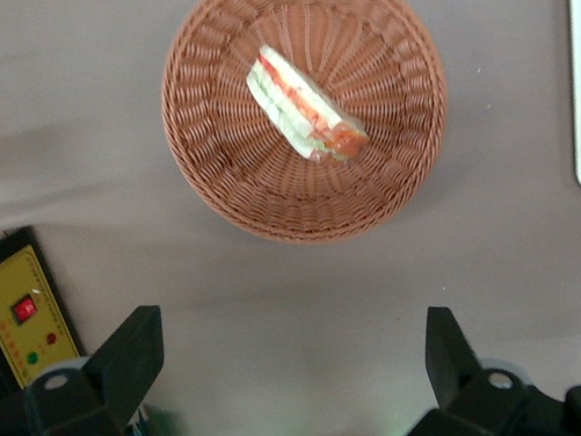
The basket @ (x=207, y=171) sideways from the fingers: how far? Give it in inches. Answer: About 4.9 inches left.
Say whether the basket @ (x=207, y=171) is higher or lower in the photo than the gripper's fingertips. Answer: In the photo, the basket @ (x=207, y=171) appears higher than the gripper's fingertips.
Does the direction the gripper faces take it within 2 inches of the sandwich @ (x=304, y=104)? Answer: nope
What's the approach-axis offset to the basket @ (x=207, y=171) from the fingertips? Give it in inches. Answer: The basket @ (x=207, y=171): 13.4 inches.
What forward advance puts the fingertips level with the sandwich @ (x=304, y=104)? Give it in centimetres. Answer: 26.2 centimetres in the pointing direction.
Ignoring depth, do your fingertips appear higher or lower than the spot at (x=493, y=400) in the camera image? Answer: The fingertips are higher in the camera image.
